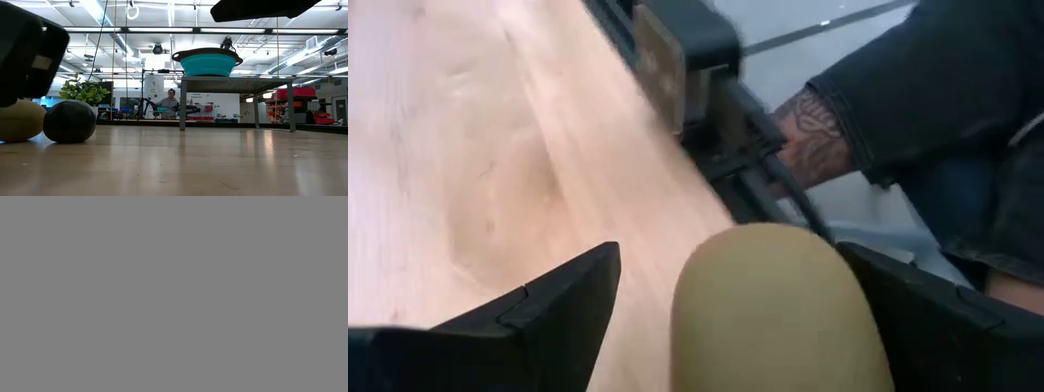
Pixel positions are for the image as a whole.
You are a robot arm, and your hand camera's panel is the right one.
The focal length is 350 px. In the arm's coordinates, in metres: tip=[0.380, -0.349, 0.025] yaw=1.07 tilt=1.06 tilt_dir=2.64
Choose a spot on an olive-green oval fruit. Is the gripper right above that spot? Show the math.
Olive-green oval fruit: at (783, 310)
Going straight down, the gripper lands at: (731, 261)
Gap right in the image ≈ 0.009 m
Gap up in the image ≈ -0.026 m
Image right, in the arm's axes = (cos(yaw), sin(yaw)) = (cos(1.07), sin(1.07)) = (0.480, 0.877)
Image up, in the arm's axes = (-sin(yaw), cos(yaw)) = (-0.877, 0.480)
Move = gap right × image right + gap up × image up = 0.009 × (0.480, 0.877) + (-0.026) × (-0.877, 0.480) = (0.027, -0.005) m
New position = tip + move = (0.380, -0.349) + (0.027, -0.005) = (0.407, -0.354) m
Length of the move = √(0.027² + (-0.005)²) = 0.027 m
Lined up (within 0.02 m)? 0.027 ≥ 0.02, so no
